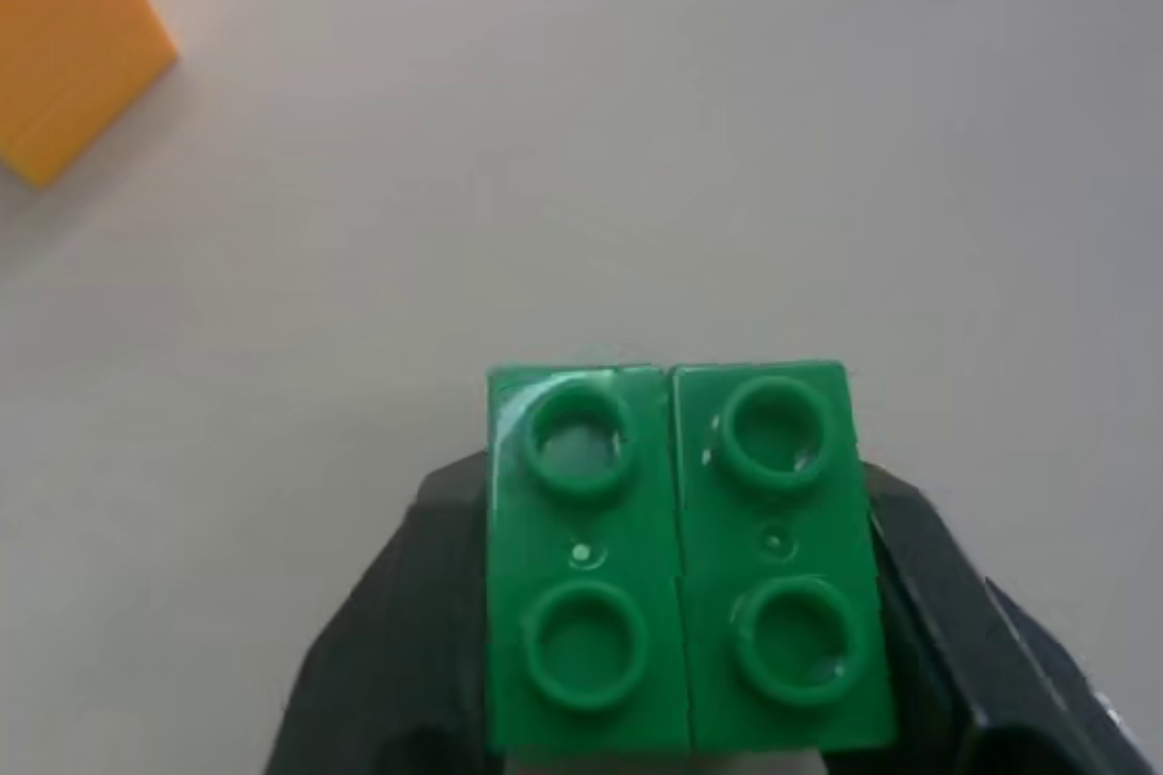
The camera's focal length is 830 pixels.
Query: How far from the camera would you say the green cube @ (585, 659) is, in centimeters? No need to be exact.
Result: 7
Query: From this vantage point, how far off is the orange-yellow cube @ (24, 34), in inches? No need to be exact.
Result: 5
